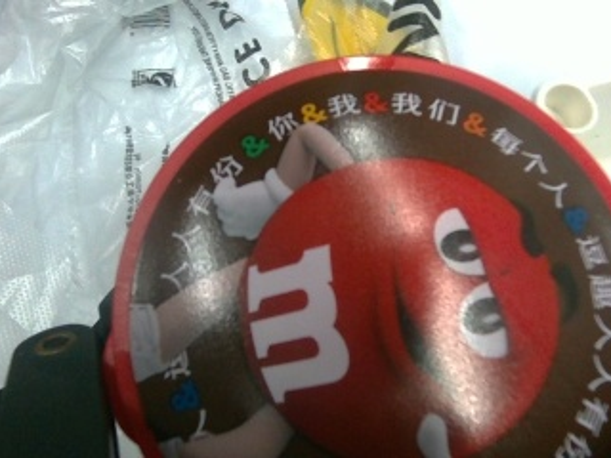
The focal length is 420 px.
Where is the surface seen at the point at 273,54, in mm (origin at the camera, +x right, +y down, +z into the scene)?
(-16, -87, 205)

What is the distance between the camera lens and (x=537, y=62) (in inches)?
8.83

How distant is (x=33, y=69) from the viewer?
167mm

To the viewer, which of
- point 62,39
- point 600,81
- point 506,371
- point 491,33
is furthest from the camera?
point 491,33

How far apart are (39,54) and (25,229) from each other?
76mm

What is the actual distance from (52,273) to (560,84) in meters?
0.197

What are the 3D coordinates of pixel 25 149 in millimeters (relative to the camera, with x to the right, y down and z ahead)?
(-104, -29, 154)

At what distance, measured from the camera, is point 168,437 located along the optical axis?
42mm

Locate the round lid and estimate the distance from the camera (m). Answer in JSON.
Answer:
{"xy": [384, 294], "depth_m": 0.043}

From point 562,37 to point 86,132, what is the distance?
0.841 feet

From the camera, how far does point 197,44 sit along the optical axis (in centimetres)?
20.4

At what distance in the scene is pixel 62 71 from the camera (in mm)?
170

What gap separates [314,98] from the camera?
0.049 meters

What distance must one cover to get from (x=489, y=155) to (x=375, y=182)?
0.54 inches

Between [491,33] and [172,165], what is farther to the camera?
[491,33]

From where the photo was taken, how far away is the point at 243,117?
0.049 m

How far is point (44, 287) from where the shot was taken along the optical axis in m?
0.144
